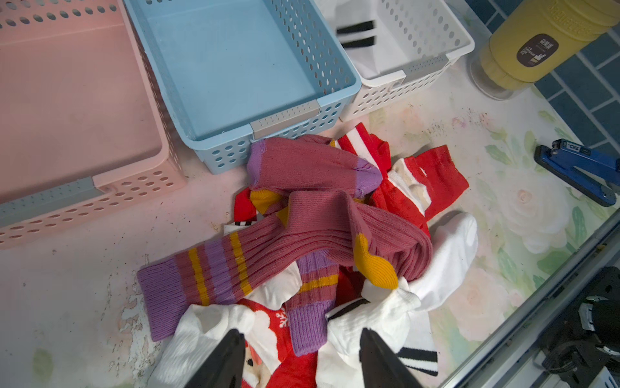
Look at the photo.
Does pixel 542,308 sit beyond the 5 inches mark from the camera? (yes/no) yes
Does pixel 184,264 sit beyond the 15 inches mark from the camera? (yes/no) no
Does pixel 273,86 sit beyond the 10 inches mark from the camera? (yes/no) yes
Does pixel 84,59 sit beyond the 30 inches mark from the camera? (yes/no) no
